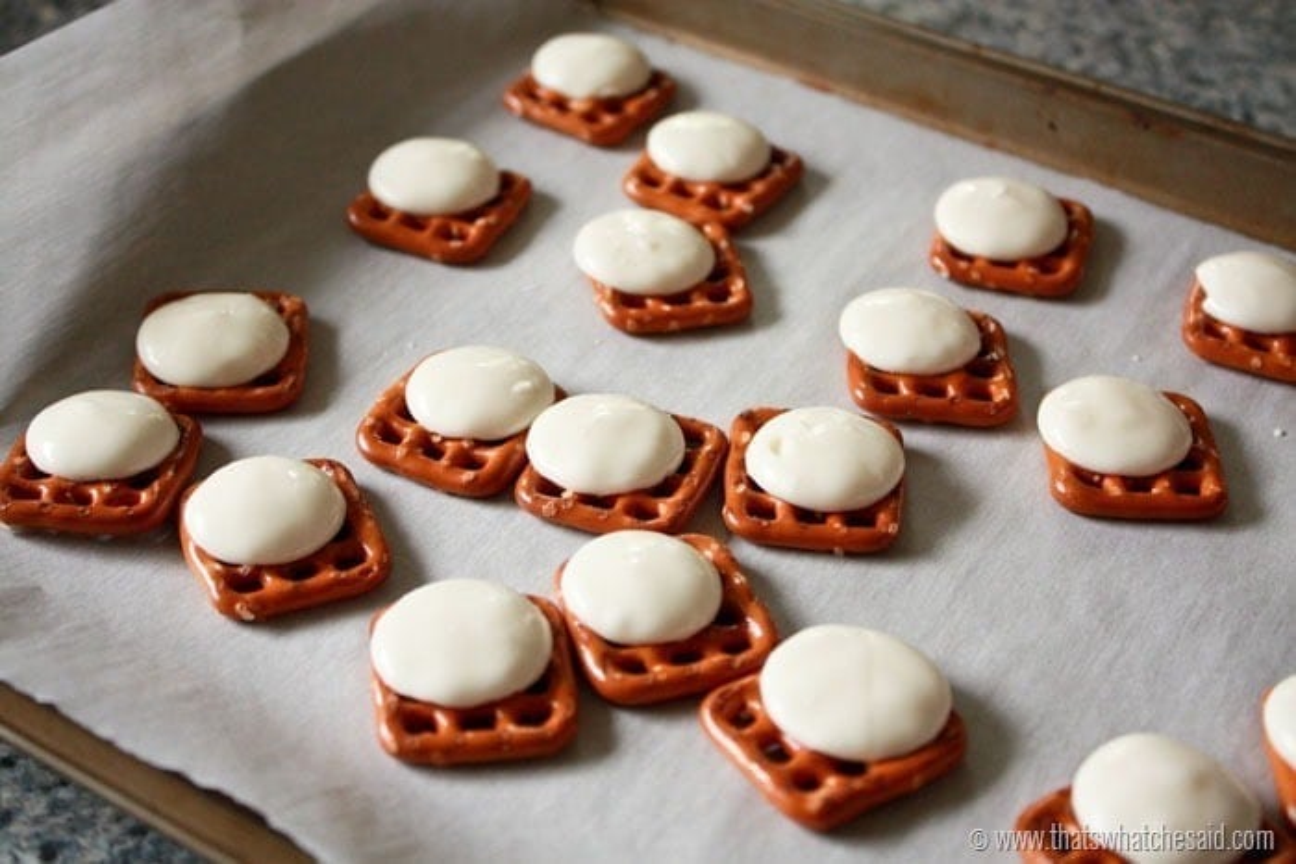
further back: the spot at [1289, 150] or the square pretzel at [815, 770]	the spot at [1289, 150]
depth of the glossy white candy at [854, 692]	37.8 centimetres
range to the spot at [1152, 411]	42.9 centimetres
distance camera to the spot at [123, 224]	46.2 centimetres
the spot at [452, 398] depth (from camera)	43.2 centimetres
